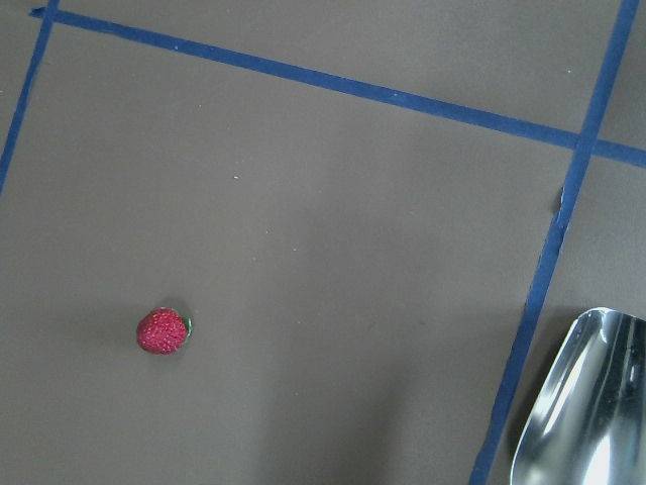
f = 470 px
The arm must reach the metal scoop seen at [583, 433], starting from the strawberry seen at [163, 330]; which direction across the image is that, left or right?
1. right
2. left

1

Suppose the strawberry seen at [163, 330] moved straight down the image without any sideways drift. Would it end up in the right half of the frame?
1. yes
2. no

2

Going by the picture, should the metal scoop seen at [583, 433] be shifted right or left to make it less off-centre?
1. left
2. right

1

